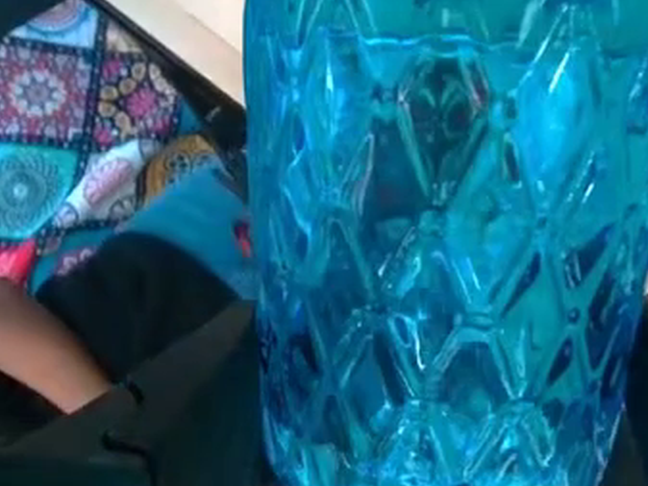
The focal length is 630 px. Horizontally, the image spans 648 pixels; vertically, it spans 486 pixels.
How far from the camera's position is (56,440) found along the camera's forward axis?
2.49 inches

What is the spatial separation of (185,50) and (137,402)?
1.163ft

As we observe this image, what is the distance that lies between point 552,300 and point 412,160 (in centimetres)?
2.5

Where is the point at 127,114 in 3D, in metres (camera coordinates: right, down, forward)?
(-0.649, -0.432, 2.125)

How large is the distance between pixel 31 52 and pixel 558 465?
229.4 centimetres

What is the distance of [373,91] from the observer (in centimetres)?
6.8

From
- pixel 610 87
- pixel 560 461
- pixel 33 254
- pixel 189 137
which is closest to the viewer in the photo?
pixel 610 87

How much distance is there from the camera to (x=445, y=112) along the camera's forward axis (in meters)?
0.067

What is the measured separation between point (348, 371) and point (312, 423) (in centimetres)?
1.1

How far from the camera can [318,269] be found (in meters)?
0.080

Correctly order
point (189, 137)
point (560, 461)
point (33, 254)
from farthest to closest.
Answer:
point (189, 137) > point (33, 254) > point (560, 461)

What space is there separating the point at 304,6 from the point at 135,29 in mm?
385

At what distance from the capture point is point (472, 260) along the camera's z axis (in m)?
0.072

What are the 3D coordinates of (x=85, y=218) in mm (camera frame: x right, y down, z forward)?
(-753, -82, 2050)

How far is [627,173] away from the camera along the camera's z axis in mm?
70

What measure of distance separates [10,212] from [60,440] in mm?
2138

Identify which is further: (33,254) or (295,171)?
(33,254)

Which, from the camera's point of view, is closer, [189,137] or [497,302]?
[497,302]

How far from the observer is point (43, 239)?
200.7cm

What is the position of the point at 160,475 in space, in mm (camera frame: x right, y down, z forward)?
(-16, 23, 65)

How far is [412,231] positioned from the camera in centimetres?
7.3

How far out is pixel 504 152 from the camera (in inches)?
2.65

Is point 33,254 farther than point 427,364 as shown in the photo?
Yes
